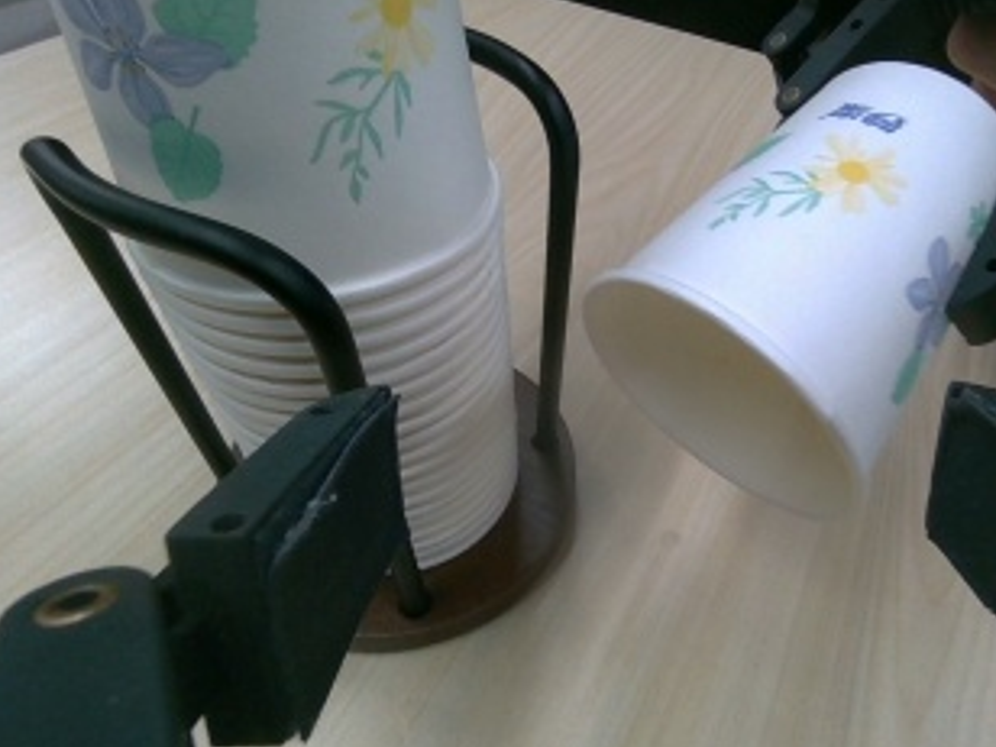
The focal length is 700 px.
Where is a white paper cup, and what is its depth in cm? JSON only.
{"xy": [768, 321], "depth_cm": 11.5}
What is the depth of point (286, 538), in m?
0.067
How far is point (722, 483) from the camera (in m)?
0.238
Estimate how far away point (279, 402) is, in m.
0.139
